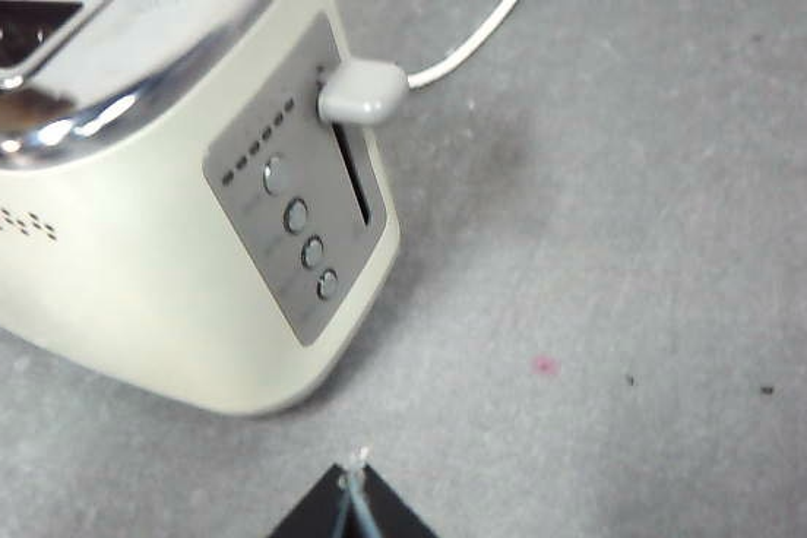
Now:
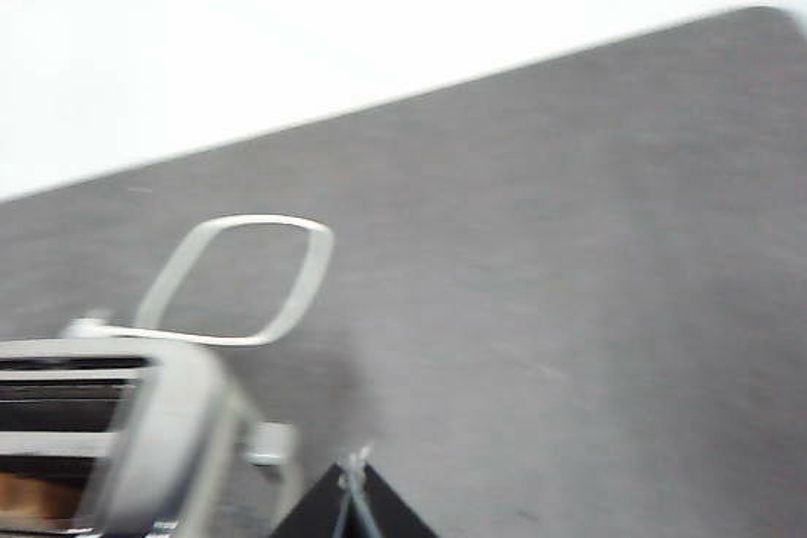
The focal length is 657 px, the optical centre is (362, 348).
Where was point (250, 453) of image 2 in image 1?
[329, 99]
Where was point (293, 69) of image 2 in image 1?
out of view
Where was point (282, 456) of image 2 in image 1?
[376, 111]
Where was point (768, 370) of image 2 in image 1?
out of view
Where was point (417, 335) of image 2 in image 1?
[635, 110]
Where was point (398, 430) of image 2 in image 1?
[566, 224]
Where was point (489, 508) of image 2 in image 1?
[686, 355]
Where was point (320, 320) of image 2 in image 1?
[494, 77]
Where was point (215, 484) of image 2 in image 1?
[248, 93]
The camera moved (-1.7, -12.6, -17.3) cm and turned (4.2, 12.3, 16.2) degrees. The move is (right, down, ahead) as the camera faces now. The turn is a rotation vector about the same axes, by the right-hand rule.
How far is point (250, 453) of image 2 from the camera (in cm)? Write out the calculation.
Match in image 1: (329, 99)
Lens distortion: small
Without the rotation = (329, 99) rotated by (-4.2, -12.3, -16.2) degrees = (124, 182)
Disparity in y = 182 - 453 = -271 px
Pixels from centre = 182 - 348 = -166 px
Depth = (focal length * move down - pixels from centre * move ahead) / disparity = (657 * (-12.6) - (-166) * (-17.3)) / (-271) = (-8278.2 - 2871.8) / (-271) = -11150 / (-271) = 41.1 cm
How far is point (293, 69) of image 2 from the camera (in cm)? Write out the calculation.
Match in image 1: out of view, so can't triangulate
Depth by eye: about 74.8 cm
